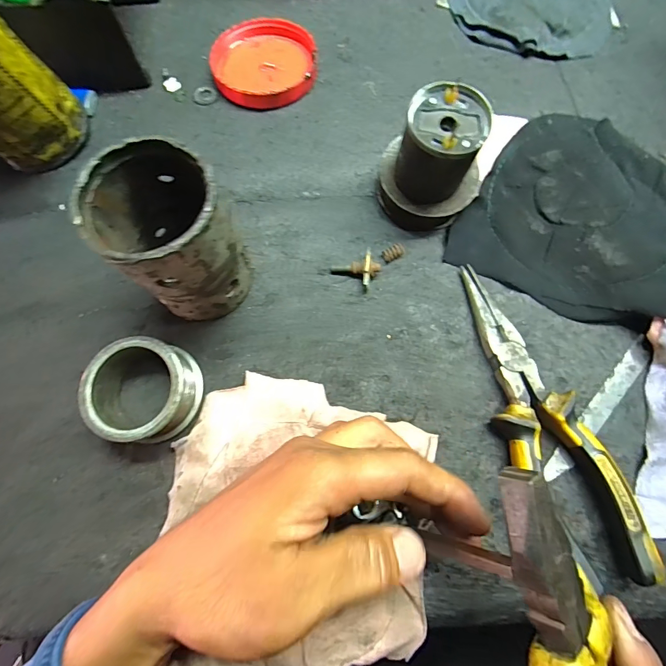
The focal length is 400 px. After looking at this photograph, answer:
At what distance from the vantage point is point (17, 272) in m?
0.29

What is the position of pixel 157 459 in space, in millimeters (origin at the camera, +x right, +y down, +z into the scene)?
(-112, 80, 257)

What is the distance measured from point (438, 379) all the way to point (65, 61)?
0.37 meters

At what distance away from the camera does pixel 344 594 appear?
0.505 feet

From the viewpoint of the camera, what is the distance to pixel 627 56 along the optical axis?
351 mm

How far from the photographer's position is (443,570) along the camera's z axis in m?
0.23

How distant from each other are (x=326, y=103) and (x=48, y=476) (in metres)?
0.35

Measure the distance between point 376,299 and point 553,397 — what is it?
0.411 ft

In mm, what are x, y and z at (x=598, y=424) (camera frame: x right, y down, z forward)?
(164, 56, 251)

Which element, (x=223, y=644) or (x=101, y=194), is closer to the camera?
(x=223, y=644)

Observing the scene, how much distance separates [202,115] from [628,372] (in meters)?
0.38

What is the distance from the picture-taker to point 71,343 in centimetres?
27.6

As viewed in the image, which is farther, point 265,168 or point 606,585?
point 265,168

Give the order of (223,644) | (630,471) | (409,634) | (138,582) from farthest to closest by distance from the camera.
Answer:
(630,471), (409,634), (138,582), (223,644)

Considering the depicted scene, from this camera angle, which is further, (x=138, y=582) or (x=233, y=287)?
(x=233, y=287)

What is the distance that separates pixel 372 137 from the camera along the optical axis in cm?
31.7

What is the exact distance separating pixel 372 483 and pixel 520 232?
0.21 meters

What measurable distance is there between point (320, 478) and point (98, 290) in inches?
8.74

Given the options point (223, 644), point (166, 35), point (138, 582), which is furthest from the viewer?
point (166, 35)

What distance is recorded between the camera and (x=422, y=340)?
27.1 cm

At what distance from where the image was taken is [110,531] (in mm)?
245

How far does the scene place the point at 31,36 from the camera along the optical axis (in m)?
0.28

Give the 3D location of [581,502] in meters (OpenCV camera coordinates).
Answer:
(0.145, 0.098, 0.240)
